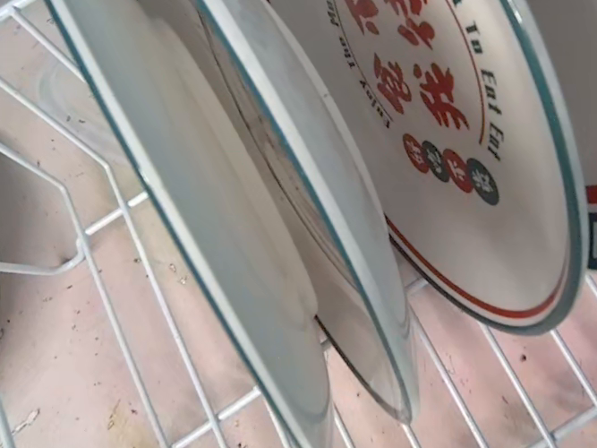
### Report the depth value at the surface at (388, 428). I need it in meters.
Roughly 0.294 meters.

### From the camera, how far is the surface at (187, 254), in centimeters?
Looks like 13.2 centimeters.

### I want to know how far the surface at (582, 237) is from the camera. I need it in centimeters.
Around 14.6 centimeters.

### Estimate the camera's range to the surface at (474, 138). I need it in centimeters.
Roughly 17.4 centimeters from the viewpoint.

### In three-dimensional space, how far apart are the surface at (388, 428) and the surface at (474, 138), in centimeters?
About 16.7 centimeters apart.

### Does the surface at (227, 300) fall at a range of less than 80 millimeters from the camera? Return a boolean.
false

